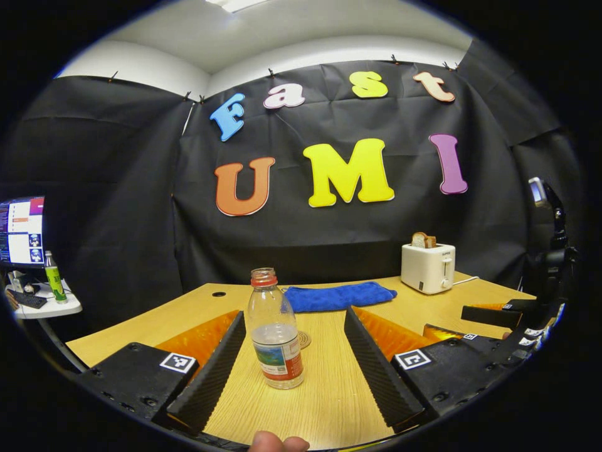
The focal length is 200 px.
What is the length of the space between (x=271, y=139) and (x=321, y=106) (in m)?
0.294

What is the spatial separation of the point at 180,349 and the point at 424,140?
970mm

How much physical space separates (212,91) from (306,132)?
92.0 centimetres

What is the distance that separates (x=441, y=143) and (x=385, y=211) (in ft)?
1.519

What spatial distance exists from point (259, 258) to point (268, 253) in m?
0.042

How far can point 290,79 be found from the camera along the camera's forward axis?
0.817 meters

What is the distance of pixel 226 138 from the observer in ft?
2.819

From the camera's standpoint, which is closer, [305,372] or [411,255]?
[305,372]

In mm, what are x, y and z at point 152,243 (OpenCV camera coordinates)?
(-640, 84, 690)

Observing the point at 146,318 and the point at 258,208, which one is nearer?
the point at 146,318

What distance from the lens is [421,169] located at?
2.177ft

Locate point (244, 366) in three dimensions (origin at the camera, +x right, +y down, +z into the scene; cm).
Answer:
(-9.1, 25.8, 23.9)

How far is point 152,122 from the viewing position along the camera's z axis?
27.71 inches

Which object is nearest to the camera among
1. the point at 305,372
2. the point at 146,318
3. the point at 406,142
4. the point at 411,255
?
the point at 305,372

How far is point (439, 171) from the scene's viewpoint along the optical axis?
64.7 centimetres

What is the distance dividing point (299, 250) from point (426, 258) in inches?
17.00

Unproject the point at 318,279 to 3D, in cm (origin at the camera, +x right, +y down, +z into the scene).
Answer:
(6.8, 22.7, 72.2)

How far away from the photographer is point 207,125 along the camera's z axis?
883 mm

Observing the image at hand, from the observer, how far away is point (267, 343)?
0.177 metres

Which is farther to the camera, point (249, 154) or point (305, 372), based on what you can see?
point (249, 154)

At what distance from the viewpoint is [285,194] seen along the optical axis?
0.749 m

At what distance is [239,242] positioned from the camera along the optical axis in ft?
2.489

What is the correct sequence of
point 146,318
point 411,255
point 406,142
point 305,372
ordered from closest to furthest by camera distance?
point 305,372 → point 146,318 → point 411,255 → point 406,142
